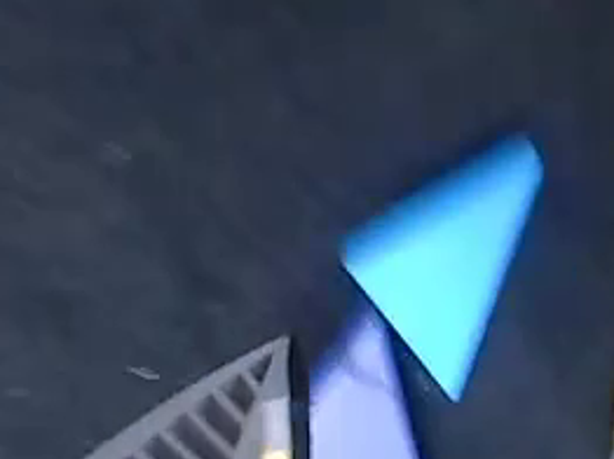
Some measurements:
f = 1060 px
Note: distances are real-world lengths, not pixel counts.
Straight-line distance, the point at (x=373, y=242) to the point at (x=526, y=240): 3 centimeters.
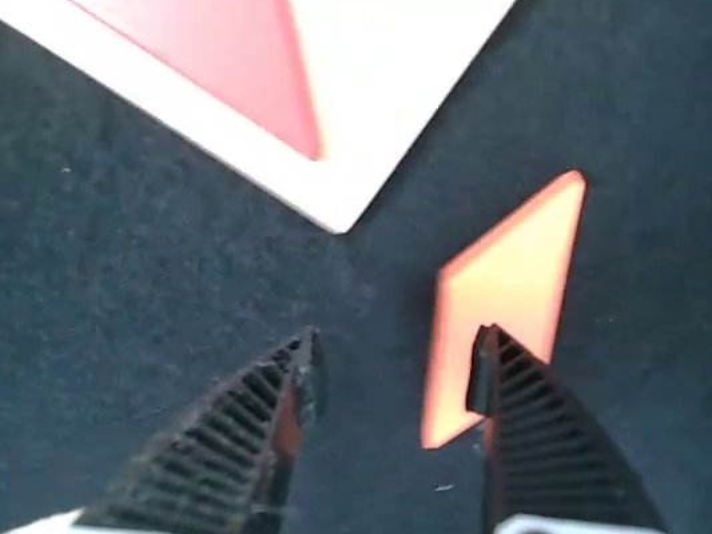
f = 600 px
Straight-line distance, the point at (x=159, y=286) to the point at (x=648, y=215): 11 centimeters.
